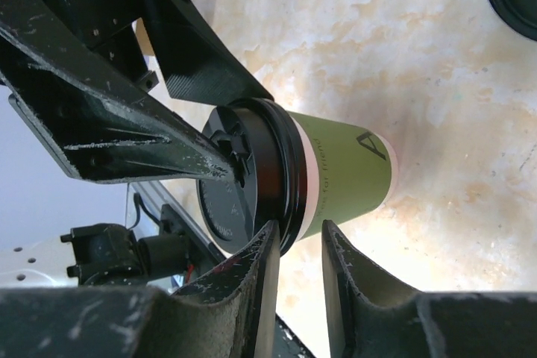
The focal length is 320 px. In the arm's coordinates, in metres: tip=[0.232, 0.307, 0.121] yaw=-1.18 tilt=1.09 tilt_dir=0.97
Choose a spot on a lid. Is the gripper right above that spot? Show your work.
Lid: at (281, 186)
Spot straight below the gripper: (302, 225)
Gap right in the image ≈ -0.004 m
Gap up in the image ≈ 0.018 m
Image right, in the arm's axes = (cos(yaw), sin(yaw)) = (cos(-1.18), sin(-1.18)) = (0.381, -0.925)
Image up, in the arm's axes = (-sin(yaw), cos(yaw)) = (0.925, 0.381)
Move = gap right × image right + gap up × image up = -0.004 × (0.381, -0.925) + 0.018 × (0.925, 0.381) = (0.015, 0.011) m
Goal = tip + move = (0.232, 0.307) + (0.015, 0.011) = (0.247, 0.318) m
Distance to move = √(0.015² + 0.011²) = 0.019 m
Lined up (within 0.02 m)? 0.019 < 0.02, so yes
